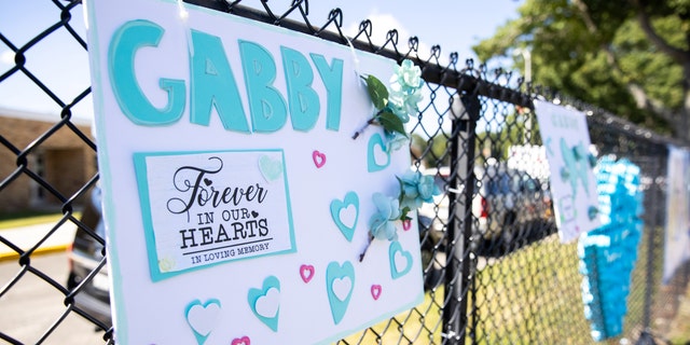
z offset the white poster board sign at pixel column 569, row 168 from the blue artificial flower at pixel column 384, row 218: 22.4 in
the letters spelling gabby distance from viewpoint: 23.9 in
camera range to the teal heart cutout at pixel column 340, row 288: 27.9 in
